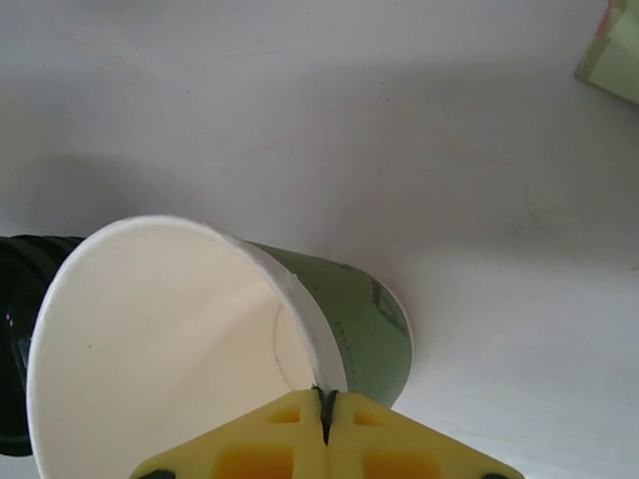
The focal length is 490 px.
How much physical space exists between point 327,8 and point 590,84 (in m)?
0.113

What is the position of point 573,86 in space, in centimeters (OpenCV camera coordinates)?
(9.3, -5.6, 17.9)

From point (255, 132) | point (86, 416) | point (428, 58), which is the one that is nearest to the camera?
point (86, 416)

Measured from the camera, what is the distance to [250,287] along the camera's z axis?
0.570 feet

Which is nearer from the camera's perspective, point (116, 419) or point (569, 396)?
point (116, 419)

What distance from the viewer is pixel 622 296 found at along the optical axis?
0.172 meters

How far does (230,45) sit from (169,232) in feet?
0.492

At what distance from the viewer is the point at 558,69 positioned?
0.594ft

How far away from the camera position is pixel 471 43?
193 mm

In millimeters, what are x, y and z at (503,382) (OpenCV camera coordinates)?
(70, 55, 186)

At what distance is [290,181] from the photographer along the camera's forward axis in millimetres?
222

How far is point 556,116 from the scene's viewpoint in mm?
181

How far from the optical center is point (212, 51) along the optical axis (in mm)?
239

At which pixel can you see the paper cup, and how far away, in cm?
(161, 344), 15.4 cm

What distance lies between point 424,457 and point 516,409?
134mm

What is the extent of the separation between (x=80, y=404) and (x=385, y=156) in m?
0.142

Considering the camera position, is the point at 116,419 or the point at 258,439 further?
the point at 116,419

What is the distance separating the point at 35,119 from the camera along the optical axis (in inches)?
11.25
